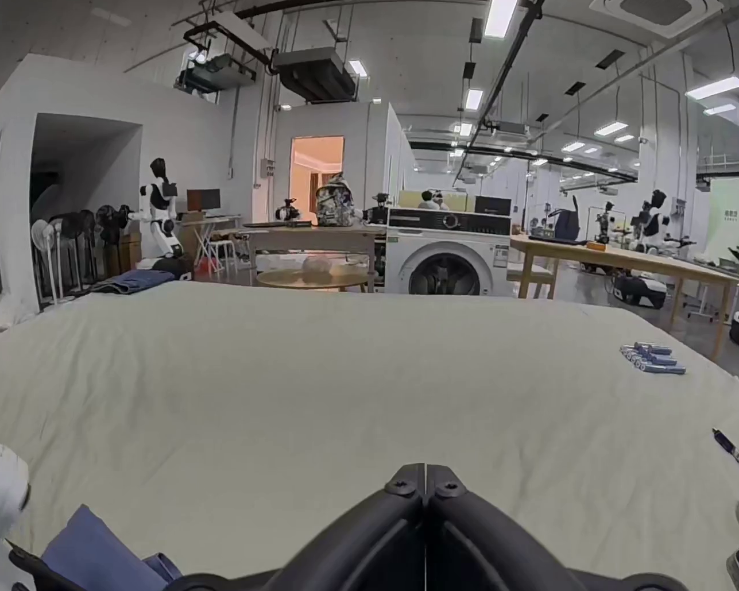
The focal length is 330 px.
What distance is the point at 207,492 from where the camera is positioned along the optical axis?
0.274 metres

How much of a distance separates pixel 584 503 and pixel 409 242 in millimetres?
1362

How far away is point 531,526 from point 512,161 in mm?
8634

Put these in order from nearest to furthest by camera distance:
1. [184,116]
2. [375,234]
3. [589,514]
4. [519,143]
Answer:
1. [589,514]
2. [375,234]
3. [184,116]
4. [519,143]

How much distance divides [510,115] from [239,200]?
705.4 centimetres

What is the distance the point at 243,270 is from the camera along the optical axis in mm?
4688

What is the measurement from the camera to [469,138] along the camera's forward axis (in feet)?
25.424

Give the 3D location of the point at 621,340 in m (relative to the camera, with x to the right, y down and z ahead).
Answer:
(0.624, 0.104, 0.641)

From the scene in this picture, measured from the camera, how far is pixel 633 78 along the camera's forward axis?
4.342 m

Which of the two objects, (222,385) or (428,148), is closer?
(222,385)

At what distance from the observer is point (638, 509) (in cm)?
20.1

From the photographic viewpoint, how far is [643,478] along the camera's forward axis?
23.8 cm

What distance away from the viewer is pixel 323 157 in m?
6.654

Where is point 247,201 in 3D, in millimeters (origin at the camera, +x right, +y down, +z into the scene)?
(-2390, -1827, 5989)

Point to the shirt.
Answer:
(101, 549)

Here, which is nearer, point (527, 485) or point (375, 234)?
point (527, 485)

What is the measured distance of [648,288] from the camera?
3.037 m

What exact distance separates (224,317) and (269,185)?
6.367 m
